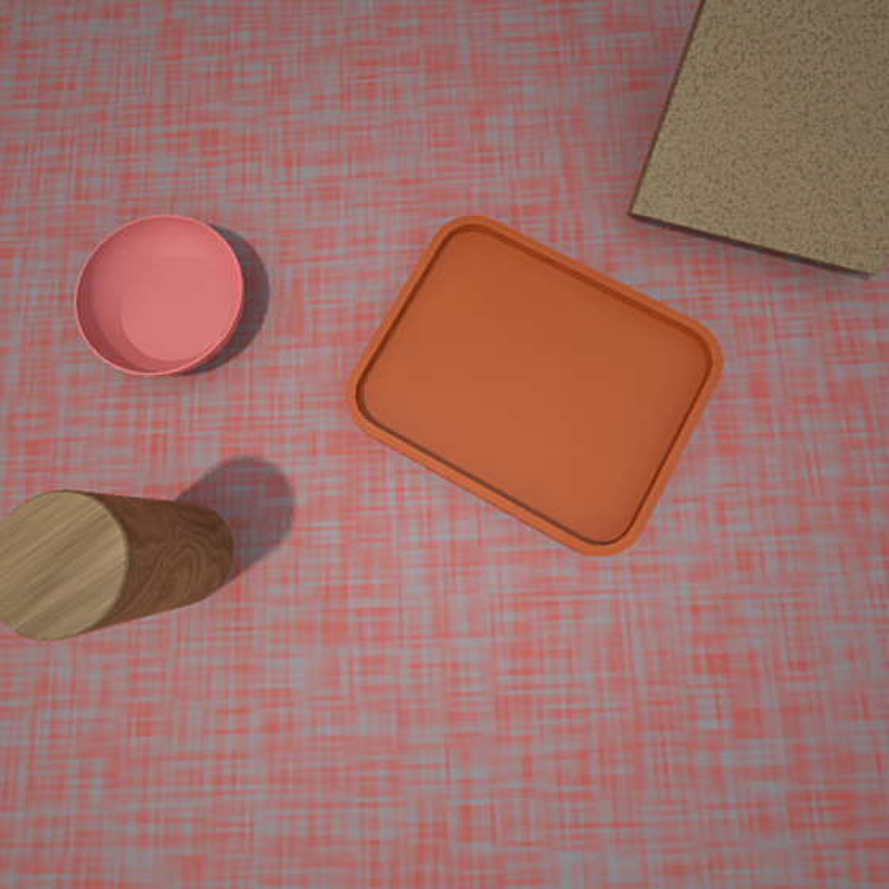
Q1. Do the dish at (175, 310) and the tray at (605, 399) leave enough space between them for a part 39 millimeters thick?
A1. yes

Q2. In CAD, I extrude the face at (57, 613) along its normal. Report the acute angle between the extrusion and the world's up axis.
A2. 0 degrees

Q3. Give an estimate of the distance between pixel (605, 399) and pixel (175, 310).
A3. 219 millimeters

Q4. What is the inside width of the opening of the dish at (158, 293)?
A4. 79 millimeters

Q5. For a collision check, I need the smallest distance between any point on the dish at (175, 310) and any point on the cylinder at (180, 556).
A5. 59 millimeters

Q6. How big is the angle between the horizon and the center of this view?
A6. 81 degrees

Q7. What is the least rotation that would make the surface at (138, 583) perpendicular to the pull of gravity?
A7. 90 degrees

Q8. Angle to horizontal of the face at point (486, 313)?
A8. 0 degrees

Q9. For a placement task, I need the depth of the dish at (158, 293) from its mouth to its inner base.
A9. 16 millimeters

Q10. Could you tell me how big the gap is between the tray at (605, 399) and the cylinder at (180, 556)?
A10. 78 millimeters

